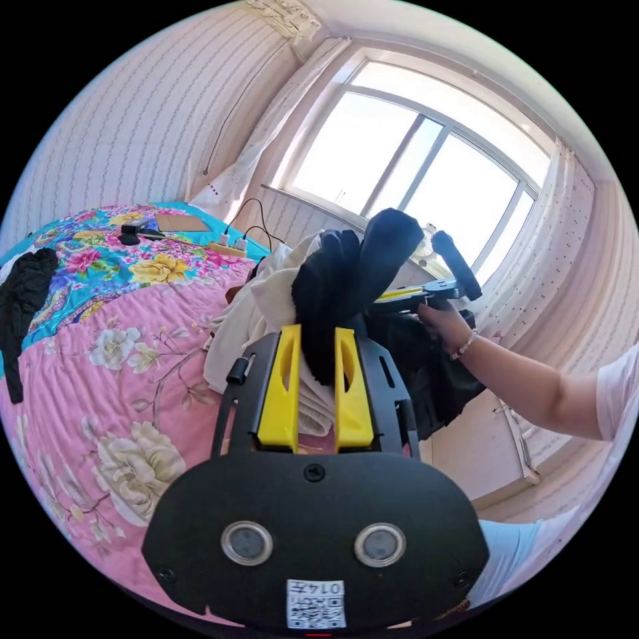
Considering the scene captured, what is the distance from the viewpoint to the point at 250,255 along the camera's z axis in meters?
0.939

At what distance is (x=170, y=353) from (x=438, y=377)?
2.019 ft

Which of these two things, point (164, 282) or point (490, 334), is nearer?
point (164, 282)

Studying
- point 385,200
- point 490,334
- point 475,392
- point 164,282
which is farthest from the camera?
point 385,200

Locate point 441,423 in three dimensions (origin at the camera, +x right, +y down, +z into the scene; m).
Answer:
(0.290, 0.236, 0.368)

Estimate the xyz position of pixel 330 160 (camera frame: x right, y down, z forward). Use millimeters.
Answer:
(79, -1605, 1407)

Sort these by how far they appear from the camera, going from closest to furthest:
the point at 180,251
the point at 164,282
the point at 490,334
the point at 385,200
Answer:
the point at 164,282 < the point at 180,251 < the point at 490,334 < the point at 385,200

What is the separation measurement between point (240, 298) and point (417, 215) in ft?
5.408

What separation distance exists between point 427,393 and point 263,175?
2.211 metres

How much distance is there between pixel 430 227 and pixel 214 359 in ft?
5.343

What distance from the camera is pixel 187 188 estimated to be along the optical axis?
117.2cm

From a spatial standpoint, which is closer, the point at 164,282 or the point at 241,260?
the point at 164,282

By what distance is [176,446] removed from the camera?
227 mm

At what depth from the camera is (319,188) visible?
1568 mm

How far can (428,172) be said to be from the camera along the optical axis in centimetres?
112.5

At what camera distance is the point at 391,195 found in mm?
1351

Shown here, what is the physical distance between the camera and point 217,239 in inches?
36.92

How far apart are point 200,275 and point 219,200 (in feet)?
4.555

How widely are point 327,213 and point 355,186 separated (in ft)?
1.313

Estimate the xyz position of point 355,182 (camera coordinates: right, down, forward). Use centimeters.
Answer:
(30.3, -132.3, 142.7)

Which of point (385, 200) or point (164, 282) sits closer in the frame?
point (164, 282)

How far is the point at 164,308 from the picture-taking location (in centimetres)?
42.3

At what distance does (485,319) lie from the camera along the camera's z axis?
108.5 centimetres
